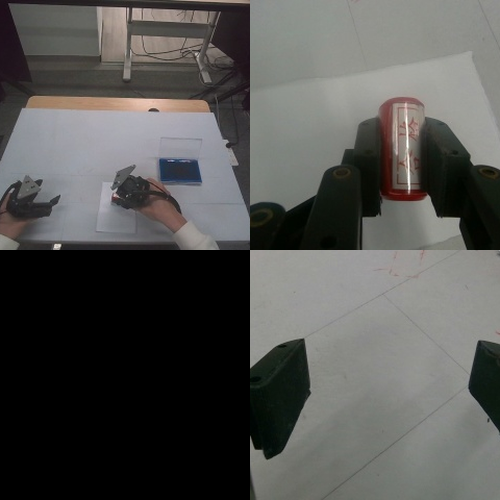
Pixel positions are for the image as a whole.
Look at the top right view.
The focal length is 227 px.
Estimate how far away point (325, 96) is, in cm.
14.0
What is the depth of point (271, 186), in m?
0.13
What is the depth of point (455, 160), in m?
0.07
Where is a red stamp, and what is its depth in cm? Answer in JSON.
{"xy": [401, 147], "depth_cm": 9.1}
